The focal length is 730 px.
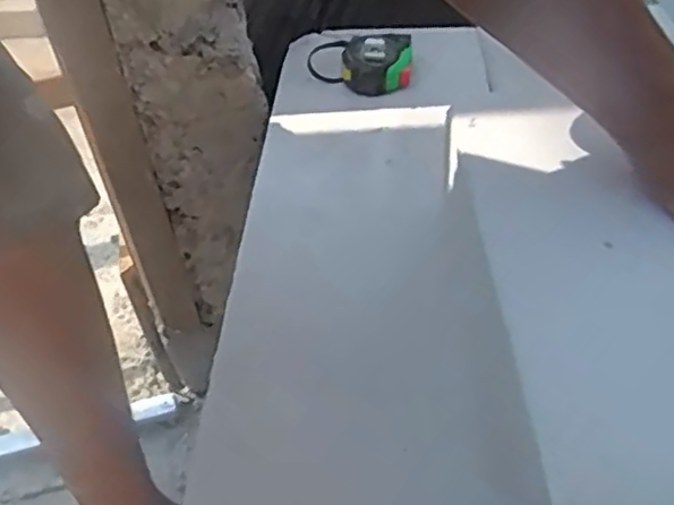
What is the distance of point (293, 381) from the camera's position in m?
0.443

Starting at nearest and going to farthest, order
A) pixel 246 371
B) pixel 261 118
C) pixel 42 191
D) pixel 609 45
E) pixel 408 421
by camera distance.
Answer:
pixel 609 45, pixel 408 421, pixel 246 371, pixel 42 191, pixel 261 118

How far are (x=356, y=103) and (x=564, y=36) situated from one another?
0.356m

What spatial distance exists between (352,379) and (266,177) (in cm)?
22.5

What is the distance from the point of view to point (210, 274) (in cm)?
83.1

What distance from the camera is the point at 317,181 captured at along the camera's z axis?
0.583 meters

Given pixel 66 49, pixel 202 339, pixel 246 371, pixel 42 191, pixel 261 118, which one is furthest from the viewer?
pixel 202 339

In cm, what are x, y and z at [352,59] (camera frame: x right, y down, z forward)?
(1.5, -17.8, 67.5)

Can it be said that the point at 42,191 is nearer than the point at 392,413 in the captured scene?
No

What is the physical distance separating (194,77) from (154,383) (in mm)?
488

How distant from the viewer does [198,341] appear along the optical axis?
35.64 inches

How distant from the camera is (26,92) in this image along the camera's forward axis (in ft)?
1.673

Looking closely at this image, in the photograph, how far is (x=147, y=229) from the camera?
76.7cm

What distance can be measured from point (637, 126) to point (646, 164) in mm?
23

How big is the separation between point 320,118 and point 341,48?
8.8 centimetres

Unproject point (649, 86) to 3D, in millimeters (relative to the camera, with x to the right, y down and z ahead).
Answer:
(148, -78, 346)

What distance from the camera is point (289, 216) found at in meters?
0.557

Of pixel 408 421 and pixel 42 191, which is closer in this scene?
pixel 408 421

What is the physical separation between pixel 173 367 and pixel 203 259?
18.9cm

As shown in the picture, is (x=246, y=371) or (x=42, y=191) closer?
(x=246, y=371)

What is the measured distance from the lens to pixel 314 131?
0.656 m

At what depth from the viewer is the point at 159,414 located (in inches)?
36.61

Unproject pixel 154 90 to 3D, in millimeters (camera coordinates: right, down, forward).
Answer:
(-167, -149, 668)
